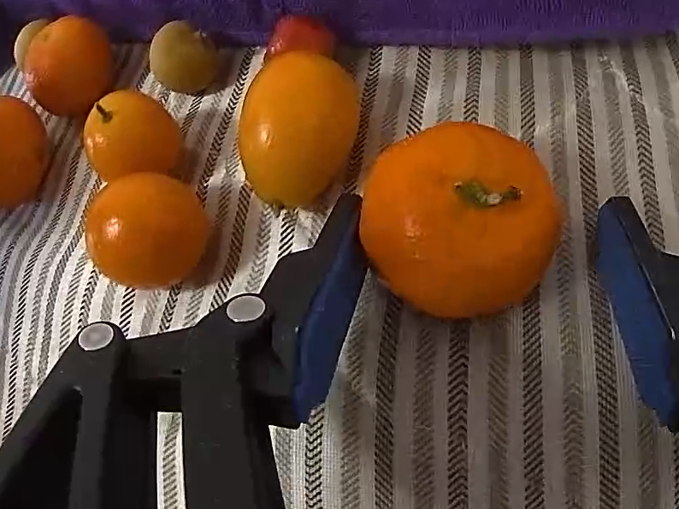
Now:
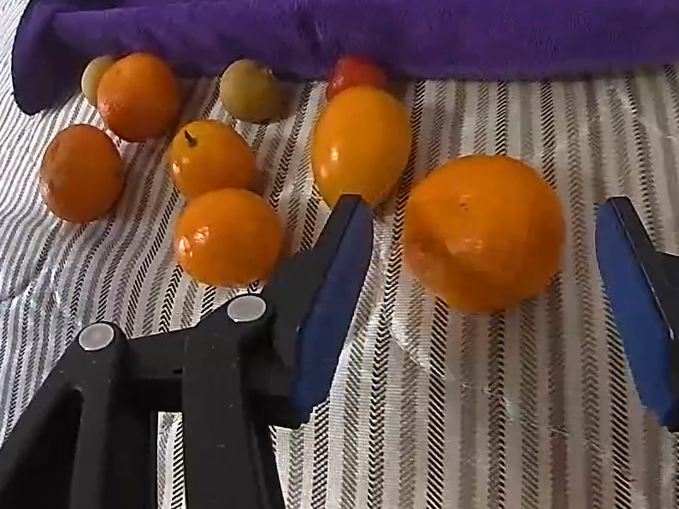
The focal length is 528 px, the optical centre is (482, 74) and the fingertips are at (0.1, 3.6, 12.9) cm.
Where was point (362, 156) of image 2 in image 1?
[298, 136]
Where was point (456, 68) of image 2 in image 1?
[420, 32]
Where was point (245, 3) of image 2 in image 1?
out of view
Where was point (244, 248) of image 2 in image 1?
[162, 241]
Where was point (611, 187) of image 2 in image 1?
[602, 180]
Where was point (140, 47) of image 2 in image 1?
[74, 9]
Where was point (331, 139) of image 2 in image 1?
[259, 115]
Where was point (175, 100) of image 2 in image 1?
[108, 69]
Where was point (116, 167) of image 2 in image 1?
[40, 144]
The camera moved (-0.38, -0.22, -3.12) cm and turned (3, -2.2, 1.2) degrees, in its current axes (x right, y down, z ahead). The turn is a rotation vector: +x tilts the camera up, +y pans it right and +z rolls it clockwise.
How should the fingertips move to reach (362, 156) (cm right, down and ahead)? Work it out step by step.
Match in image 1: (298, 136)
Lens distortion: too large to triangulate
Estimated depth ≈ 15.3 cm
Right of the camera = (x − centre x) × depth ÷ focal length = (362 − 482) × 15.3 ÷ 528 = -3.5 cm
Down from the camera = (y − centre y) × depth ÷ focal length = (156 − 74) × 15.3 ÷ 528 = 2.4 cm
From the fingertips = (right, down, depth) − fingertips = (-3.5, 2.4, 15.3) − (0.1, 3.6, 12.9) = (-3.6, -1.2, 2.4) cm
Between the fingers? no
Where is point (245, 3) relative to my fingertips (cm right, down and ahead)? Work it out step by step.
Match in image 1: out of view, so can't triangulate
Estimated depth ≈ 18.9 cm
Right of the camera ≈ -9.2 cm
Down from the camera ≈ -2.7 cm
From the fingertips = (right, down, depth) − fingertips = (-9.2, -2.7, 18.9) − (0.1, 3.6, 12.9) = (-9.3, -6.3, 6.0) cm
Between the fingers? no
